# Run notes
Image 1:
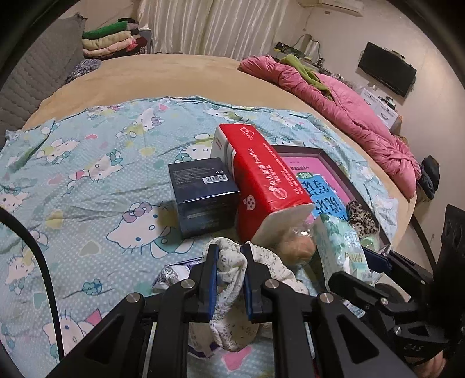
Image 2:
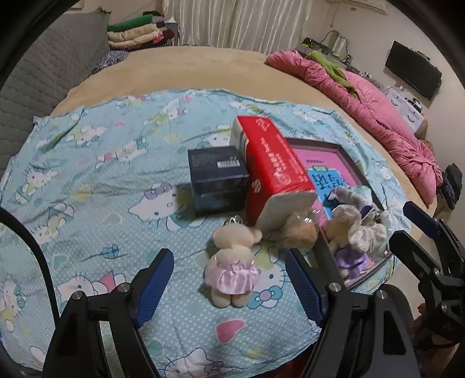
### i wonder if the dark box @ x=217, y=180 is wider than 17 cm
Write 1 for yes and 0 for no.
0

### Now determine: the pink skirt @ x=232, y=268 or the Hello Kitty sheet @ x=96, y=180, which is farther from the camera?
the Hello Kitty sheet

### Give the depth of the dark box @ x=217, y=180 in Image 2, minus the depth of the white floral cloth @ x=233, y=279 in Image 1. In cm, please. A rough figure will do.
13 cm

